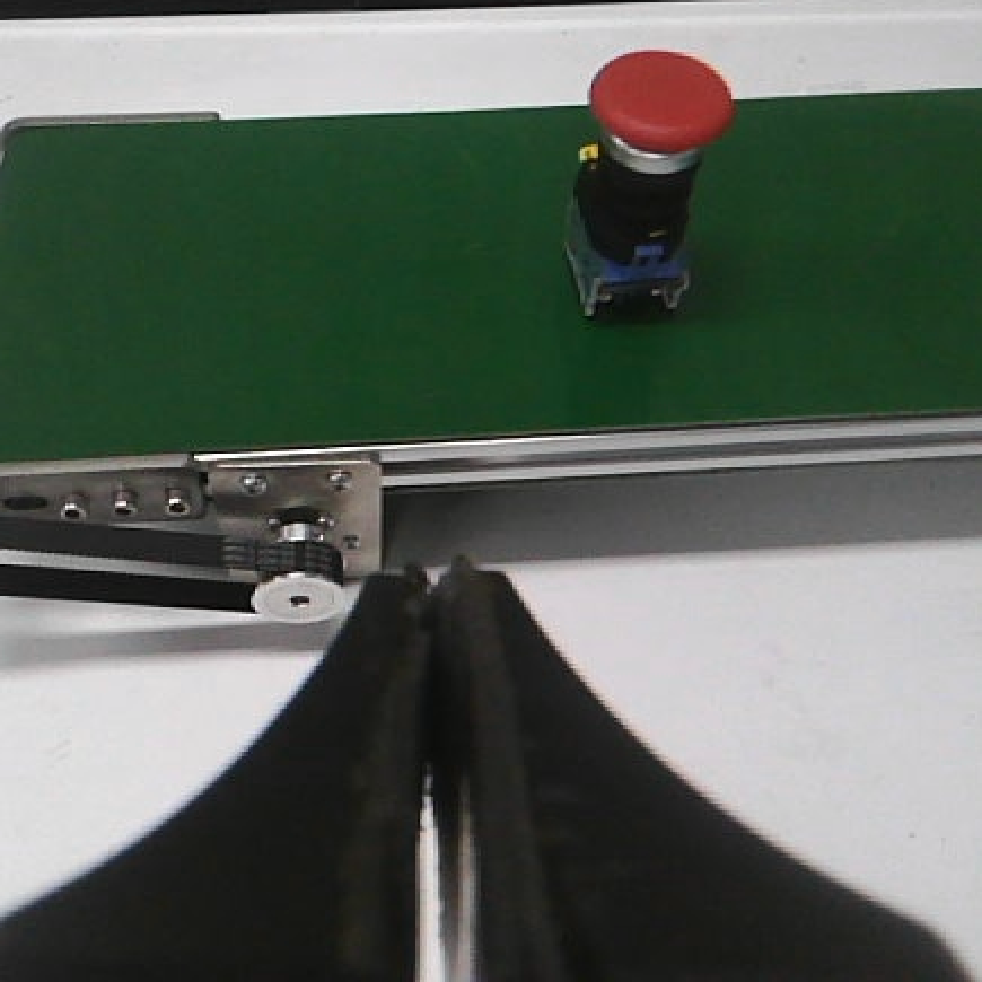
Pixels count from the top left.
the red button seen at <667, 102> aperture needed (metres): 0.037
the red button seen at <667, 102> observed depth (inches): 11.6
